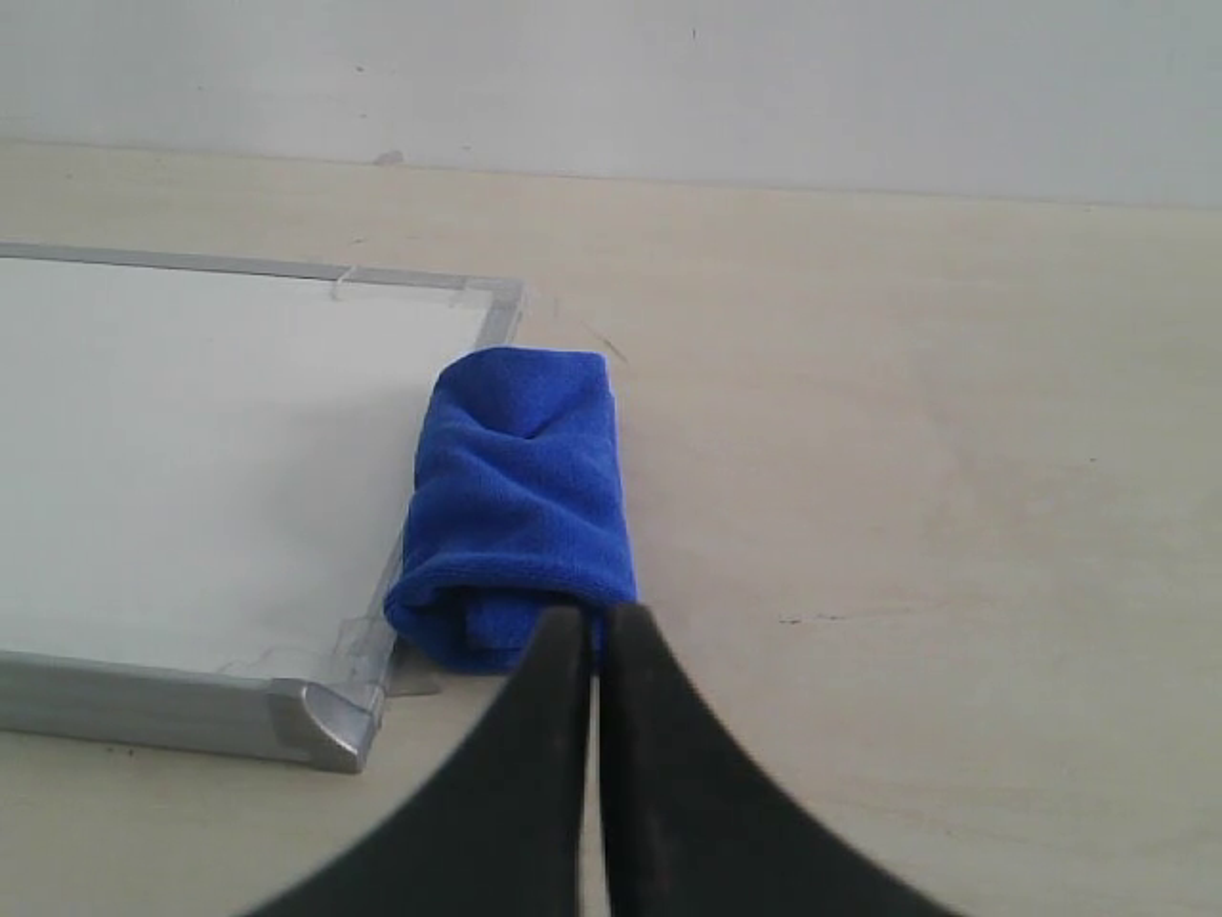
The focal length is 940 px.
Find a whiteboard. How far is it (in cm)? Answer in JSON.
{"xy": [210, 419], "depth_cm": 43.2}
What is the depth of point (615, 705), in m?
0.092
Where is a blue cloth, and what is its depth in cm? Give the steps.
Location: (516, 530)
Edge pixels: (409, 509), (623, 509)
Size in pixels = 623 - 409 = 214 px
Real size ≈ 7.3 cm
Depth = focal length × real size / size in pixels = 940 × 7.3 / 214 = 32.1 cm
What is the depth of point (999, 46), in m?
0.581
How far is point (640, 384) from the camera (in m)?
0.458
